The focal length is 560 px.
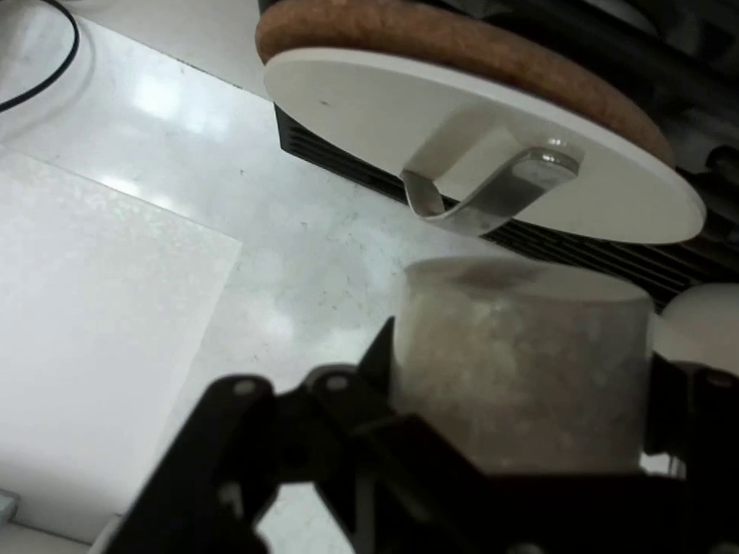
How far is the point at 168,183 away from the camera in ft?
1.987

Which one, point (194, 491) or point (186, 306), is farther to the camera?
point (186, 306)

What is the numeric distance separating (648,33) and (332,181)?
492mm

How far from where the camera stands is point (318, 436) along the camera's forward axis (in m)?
0.116

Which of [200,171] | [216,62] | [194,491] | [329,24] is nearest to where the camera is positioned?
[194,491]

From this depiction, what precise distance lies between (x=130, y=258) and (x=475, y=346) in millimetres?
575

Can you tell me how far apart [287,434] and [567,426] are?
2.30 inches

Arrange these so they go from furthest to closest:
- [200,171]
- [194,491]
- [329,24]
1. [200,171]
2. [329,24]
3. [194,491]

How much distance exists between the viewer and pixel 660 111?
17.7 cm

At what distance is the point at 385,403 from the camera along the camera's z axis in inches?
4.39

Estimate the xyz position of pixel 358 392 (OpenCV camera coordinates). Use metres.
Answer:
(-0.002, 0.024, 0.117)

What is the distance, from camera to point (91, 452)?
629 mm

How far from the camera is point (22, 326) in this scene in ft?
2.007

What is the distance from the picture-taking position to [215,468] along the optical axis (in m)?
0.094

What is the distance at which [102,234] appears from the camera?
0.614m

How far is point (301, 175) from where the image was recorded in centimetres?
62.1

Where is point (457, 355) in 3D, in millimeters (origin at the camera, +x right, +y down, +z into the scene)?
(19, 17, 121)

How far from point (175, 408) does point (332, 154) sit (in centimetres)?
33.0

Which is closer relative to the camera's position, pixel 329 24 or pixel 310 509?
pixel 329 24

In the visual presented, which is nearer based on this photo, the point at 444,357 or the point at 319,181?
the point at 444,357

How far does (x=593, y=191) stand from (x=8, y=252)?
60.4 cm

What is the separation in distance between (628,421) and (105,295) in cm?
60.4

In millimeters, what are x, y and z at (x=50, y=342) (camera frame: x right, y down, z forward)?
(-342, 70, 616)
